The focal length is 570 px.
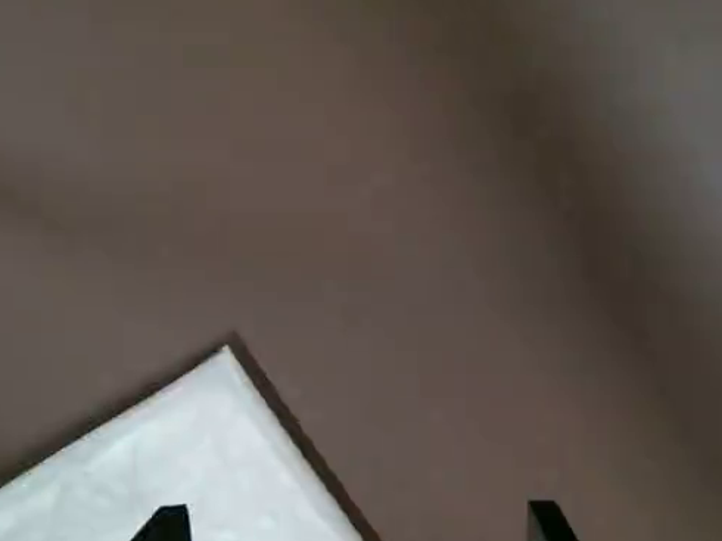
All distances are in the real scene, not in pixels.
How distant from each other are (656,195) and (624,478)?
259mm

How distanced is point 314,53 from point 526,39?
168 millimetres

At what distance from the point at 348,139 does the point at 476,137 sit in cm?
10.4

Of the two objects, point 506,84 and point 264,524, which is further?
point 264,524

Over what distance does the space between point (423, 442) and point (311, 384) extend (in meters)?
0.114

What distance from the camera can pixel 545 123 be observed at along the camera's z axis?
0.462 meters

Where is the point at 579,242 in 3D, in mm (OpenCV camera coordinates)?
(186, -24, 475)

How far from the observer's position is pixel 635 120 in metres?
0.460

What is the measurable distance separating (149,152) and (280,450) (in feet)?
0.892

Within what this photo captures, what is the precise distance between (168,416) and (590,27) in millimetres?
474

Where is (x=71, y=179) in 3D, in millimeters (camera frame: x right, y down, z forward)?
(-232, -73, 477)

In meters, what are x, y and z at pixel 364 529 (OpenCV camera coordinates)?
(0.003, 0.240, 0.514)

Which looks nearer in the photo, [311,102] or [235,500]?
[311,102]

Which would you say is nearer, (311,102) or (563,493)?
(311,102)

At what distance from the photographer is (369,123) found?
1.528 feet

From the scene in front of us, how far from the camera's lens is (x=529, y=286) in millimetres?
480

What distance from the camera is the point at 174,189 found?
476 mm

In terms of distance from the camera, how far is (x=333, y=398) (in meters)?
0.498

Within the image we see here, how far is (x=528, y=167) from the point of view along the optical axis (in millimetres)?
467

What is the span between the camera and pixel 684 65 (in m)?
0.454

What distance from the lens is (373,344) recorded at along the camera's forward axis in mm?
490
